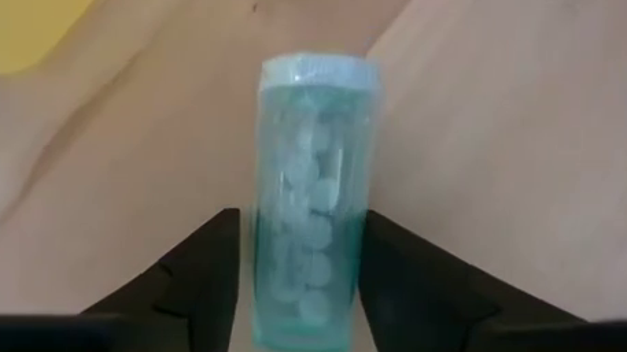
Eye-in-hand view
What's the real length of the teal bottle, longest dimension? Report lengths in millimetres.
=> That's around 68 mm.
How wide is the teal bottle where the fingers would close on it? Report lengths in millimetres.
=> 25 mm or so.
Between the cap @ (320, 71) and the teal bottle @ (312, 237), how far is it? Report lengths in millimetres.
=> 37 mm or so.
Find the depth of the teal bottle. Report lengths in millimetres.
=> About 100 mm.
